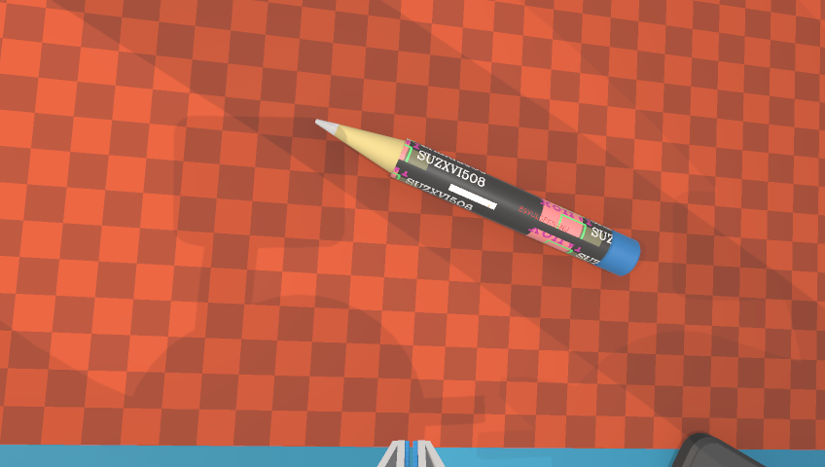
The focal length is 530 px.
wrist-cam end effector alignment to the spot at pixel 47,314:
Left: 12.4cm, up: 1.8cm.
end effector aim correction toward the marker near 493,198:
Right: 2.9cm, up: 5.6cm.
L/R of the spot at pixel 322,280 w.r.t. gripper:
Left.
